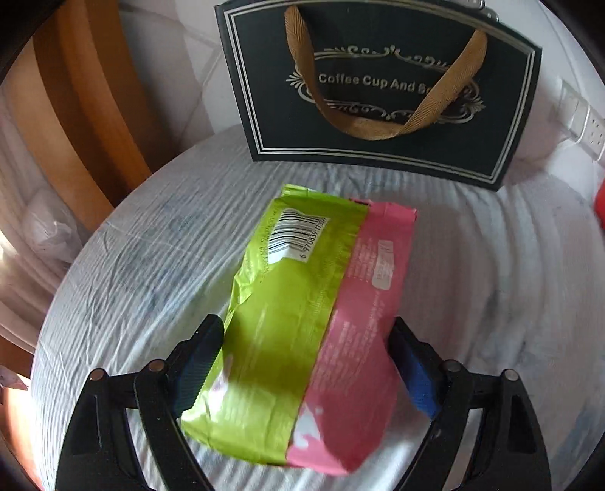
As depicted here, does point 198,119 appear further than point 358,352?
Yes

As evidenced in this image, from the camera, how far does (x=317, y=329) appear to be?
0.310 feet

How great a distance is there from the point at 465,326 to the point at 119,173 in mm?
493

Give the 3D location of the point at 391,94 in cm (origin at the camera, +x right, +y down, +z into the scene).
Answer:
(7.0, -12.6, 14.0)

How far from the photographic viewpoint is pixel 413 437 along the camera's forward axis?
0.278ft

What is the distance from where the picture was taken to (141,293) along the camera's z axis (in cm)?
15.6

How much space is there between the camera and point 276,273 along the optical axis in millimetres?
111

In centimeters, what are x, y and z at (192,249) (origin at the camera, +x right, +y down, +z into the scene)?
(-8.8, -0.5, 17.4)

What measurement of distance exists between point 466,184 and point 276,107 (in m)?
0.199

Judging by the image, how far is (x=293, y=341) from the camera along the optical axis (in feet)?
0.307

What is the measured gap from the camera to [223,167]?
9.40 inches

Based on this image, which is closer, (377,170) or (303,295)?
(303,295)

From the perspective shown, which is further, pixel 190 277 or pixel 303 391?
pixel 190 277

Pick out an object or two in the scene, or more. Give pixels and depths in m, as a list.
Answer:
- dark gift bag (378,94): 0.144 m
- tabletop (132,264): 0.174 m

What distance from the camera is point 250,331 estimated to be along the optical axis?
10.1 cm

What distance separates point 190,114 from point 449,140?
0.373 meters

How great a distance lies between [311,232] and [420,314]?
3.24 inches

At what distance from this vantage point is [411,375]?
0.246 feet
